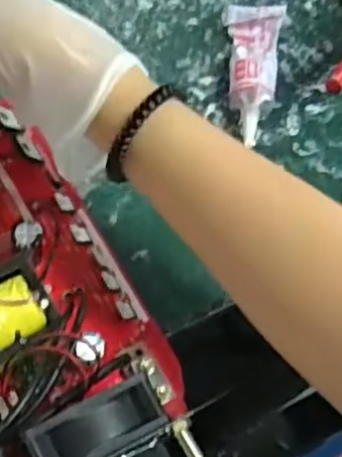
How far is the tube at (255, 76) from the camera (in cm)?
40.9
